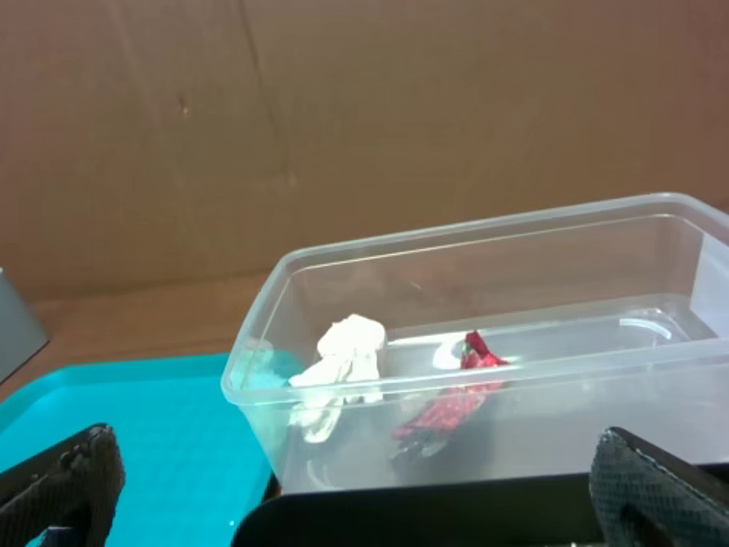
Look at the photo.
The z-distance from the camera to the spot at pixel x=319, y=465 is 28.1 cm.
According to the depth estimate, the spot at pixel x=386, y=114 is 56.3 cm from the camera.
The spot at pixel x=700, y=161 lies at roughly 55.9 cm from the camera.
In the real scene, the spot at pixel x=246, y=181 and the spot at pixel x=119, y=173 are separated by 16.9 cm, point to point.
